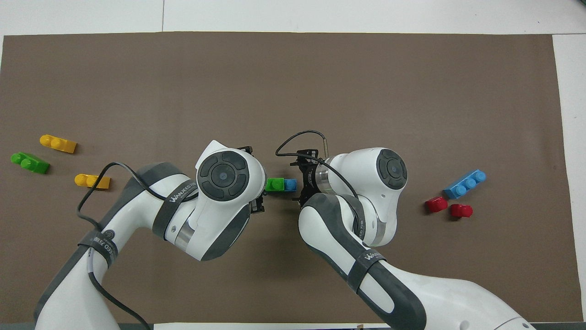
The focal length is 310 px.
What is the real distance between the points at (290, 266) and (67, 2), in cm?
99.8
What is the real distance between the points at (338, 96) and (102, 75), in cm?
66.8
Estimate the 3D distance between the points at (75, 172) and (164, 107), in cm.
29.3
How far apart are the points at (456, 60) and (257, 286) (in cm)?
83.0
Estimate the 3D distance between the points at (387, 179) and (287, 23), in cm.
61.5
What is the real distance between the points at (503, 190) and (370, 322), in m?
0.502
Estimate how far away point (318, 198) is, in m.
0.514
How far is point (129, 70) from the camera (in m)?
0.886
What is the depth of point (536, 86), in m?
0.880
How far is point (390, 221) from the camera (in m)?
0.537
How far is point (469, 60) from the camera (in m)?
0.888
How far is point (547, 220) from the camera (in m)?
0.841
